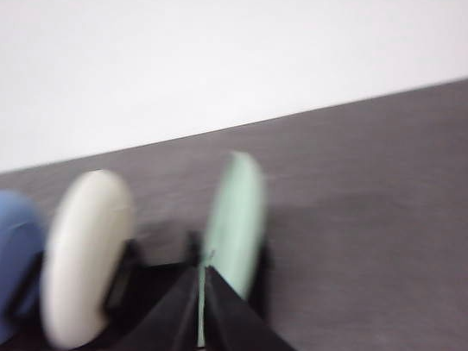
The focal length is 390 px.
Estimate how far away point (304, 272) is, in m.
0.454
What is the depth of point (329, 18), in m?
0.632
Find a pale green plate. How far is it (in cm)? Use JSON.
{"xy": [234, 222], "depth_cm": 31.0}
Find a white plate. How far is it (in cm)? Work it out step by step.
Location: (85, 255)
Edge pixels: (57, 346), (109, 171)
Span in pixels = √((109 − 57)² + (346 − 171)²) = 183 px
Real span ≈ 18.8 cm
Distance = focal length × real span ÷ span in pixels = 390 × 18.8 ÷ 183 = 40.1 cm
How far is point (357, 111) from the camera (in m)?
0.677
